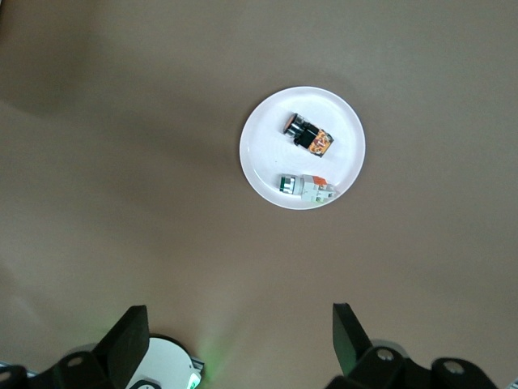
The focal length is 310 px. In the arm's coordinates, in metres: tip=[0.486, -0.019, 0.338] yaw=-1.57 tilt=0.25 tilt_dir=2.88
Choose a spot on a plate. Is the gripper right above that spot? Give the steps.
Plate: at (270, 156)
Going straight down, the gripper lands at: (265, 157)
Error right in the image ≈ 0.008 m
Error up in the image ≈ 0.002 m
Image right, in the arm's axes = (cos(yaw), sin(yaw)) = (cos(-1.57), sin(-1.57)) = (0.001, -1.000)
Image up, in the arm's axes = (-sin(yaw), cos(yaw)) = (1.000, 0.001)
Move = error right * image right + error up * image up = 0.008 * (0.001, -1.000) + 0.002 * (1.000, 0.001) = (0.002, -0.008) m
Target = tip + move = (0.486, -0.019) + (0.002, -0.008) = (0.488, -0.027) m
Distance to move = sqrt(0.002^2 + (-0.008)^2) = 0.008 m
Lined up (within 0.02 m)? 0.008 < 0.02, so yes
